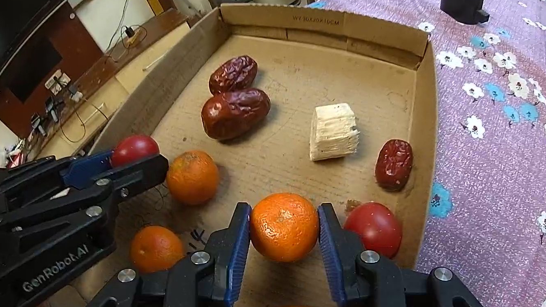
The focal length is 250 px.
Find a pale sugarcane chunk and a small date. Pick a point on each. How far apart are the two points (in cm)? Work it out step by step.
Pale sugarcane chunk: at (335, 132), depth ≈ 13.6 cm
Small date: at (395, 164), depth ≈ 13.3 cm
Offset in the image plane ≈ 3.9 cm
Depth offset = 13.6 − 13.3 = 0.3 cm
Total distance = √(offset in the image plane² + depth offset²) = √(3.9² + 0.3²) = 3.9 cm
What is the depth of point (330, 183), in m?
0.150
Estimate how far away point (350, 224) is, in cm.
11.7
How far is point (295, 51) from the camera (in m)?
0.220
